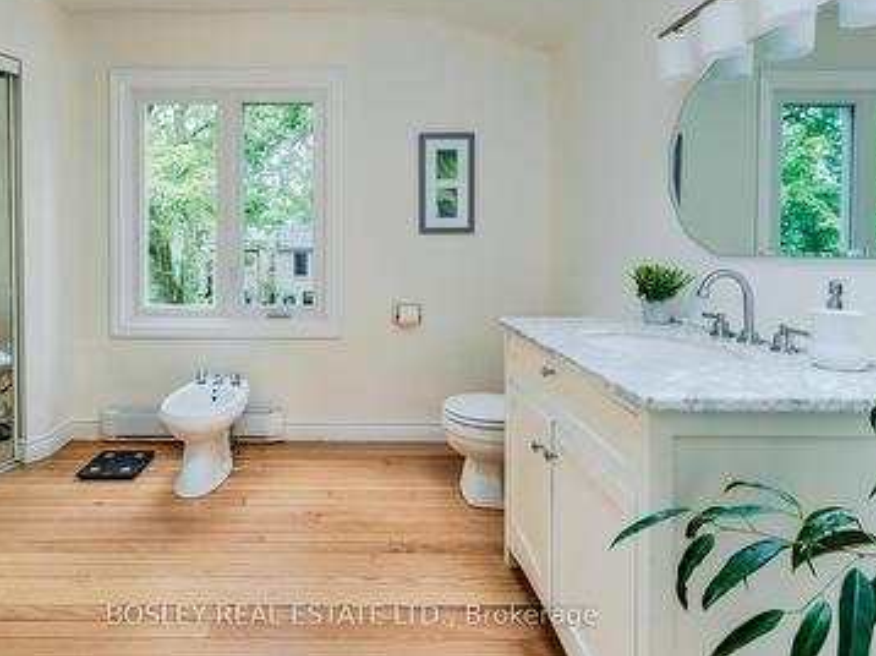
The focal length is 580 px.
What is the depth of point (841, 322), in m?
1.281
